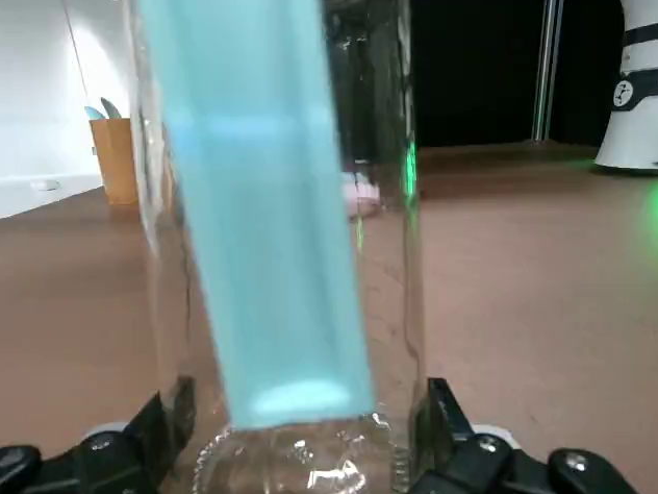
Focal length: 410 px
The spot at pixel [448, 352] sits 8.0 inches from the camera.
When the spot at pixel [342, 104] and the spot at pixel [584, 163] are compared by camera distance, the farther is the spot at pixel [584, 163].
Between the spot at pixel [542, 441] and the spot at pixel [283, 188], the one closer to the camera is the spot at pixel [283, 188].
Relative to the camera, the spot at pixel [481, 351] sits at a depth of 8.0 inches.
